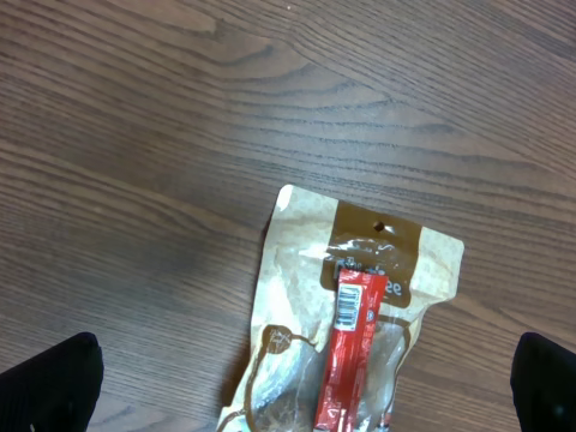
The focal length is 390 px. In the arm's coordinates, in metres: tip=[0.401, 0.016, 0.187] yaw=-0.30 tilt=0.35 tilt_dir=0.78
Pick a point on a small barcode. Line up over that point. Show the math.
Small barcode: pixel (348, 300)
Spot straight below the gripper: (254, 223)
Offset right in the picture ≈ 0.061 m
Offset up in the picture ≈ -0.047 m
Picture right, in the arm's axes = (cos(yaw), sin(yaw)) = (cos(-0.30), sin(-0.30)) = (0.955, -0.296)
Picture up, in the arm's axes = (-sin(yaw), cos(yaw)) = (0.296, 0.955)
Move = offset right × picture right + offset up × picture up = 0.061 × (0.955, -0.296) + (-0.047) × (0.296, 0.955) = (0.044, -0.063) m
Goal = tip + move = (0.401, 0.016) + (0.044, -0.063) = (0.445, -0.047) m
Length of the move = √(0.044² + (-0.063)²) = 0.077 m
Lined up before the move (within 0.02 m)? 0.077 ≥ 0.02, so no
